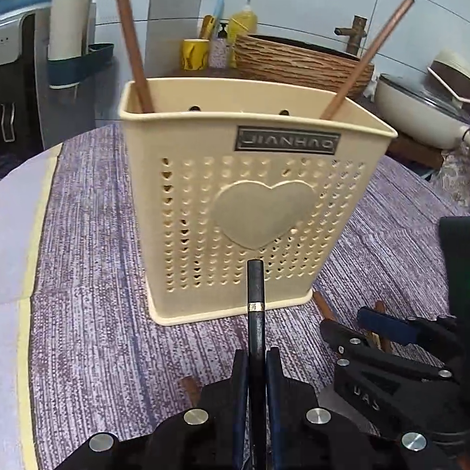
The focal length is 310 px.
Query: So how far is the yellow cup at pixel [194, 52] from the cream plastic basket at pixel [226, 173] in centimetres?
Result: 91.3
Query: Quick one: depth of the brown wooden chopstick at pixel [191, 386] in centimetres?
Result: 18.7
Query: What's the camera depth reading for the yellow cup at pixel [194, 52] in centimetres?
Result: 74.6
